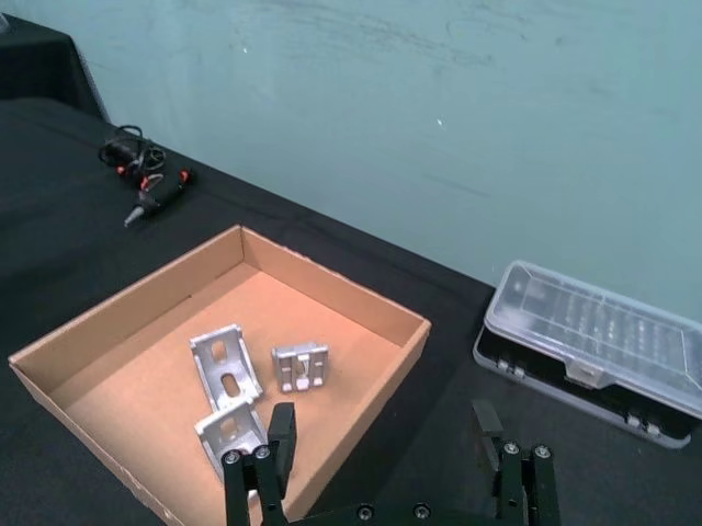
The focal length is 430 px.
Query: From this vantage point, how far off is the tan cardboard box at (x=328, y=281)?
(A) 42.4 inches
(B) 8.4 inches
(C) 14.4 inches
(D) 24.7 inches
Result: C
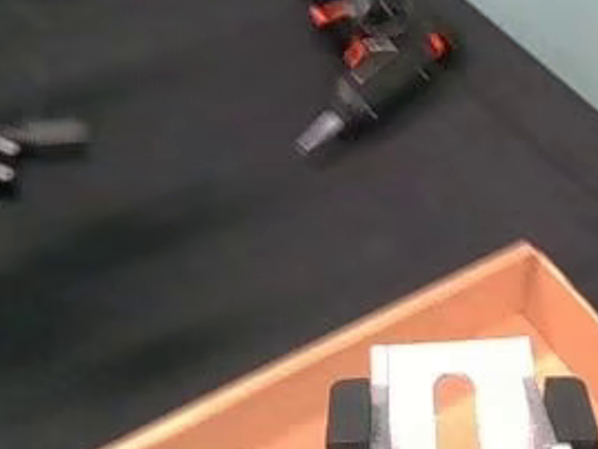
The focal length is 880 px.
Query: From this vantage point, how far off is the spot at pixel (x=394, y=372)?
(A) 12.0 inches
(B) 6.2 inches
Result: B
